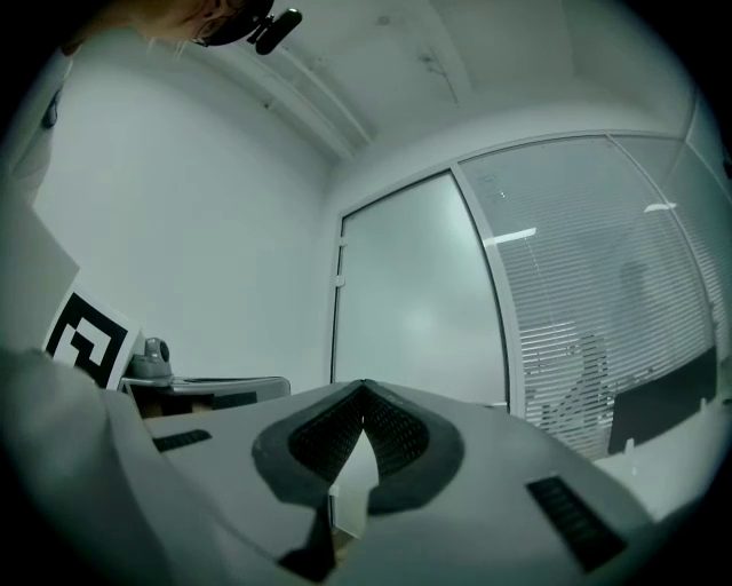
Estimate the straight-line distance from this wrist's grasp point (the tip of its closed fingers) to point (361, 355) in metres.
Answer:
0.832

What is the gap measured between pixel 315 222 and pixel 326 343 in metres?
1.124

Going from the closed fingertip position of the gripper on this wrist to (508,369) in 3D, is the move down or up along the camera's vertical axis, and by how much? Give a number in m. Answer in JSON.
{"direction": "down", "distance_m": 0.220}

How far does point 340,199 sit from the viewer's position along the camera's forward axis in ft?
4.712

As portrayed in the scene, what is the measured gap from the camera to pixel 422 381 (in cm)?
68.6

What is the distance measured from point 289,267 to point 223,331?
635mm

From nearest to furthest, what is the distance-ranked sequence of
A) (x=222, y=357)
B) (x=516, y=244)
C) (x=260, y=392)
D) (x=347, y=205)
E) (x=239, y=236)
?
1. (x=260, y=392)
2. (x=516, y=244)
3. (x=222, y=357)
4. (x=239, y=236)
5. (x=347, y=205)

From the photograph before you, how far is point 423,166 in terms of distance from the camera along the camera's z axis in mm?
995

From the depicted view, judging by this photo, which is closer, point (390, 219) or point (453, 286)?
point (453, 286)

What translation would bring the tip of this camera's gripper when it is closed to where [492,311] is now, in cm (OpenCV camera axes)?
(51.7, 1.5, 49.8)

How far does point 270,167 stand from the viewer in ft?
3.785

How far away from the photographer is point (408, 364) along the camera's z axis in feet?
2.436

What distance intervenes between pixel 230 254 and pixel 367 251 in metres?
0.846

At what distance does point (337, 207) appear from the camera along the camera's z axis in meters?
1.414

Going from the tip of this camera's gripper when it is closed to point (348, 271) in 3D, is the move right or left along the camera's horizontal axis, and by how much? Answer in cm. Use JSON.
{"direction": "left", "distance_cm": 10.7}

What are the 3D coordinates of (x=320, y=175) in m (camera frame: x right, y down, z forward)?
(-0.505, -1.352, 1.703)

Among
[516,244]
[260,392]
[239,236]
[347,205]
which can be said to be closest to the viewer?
[260,392]

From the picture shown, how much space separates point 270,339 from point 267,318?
13.2cm

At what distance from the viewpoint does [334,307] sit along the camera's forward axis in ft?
3.597

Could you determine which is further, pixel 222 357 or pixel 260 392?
pixel 222 357

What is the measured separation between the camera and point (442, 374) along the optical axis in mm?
649

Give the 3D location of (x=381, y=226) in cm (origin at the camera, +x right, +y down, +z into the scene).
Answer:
(10.4, -45.0, 108.0)

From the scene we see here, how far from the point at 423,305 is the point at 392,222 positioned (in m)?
0.568

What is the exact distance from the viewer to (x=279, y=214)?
3.929 ft

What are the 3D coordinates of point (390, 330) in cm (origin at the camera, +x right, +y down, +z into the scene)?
(12.5, 17.5, 84.5)

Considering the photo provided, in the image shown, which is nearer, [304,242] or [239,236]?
[239,236]

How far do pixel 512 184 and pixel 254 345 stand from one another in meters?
1.670
